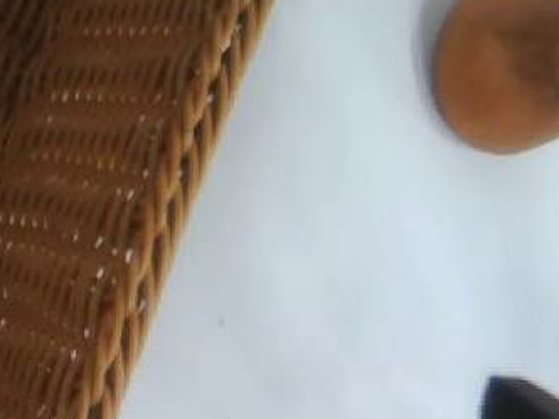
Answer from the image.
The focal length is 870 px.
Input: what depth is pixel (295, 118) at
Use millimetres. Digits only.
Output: 394
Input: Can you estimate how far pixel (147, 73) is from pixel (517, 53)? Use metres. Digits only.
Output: 0.225
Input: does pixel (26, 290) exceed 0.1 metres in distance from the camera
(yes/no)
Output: Yes.
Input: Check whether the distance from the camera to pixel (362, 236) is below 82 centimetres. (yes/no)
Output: Yes.
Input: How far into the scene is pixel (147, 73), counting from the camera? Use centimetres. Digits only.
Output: 26.9
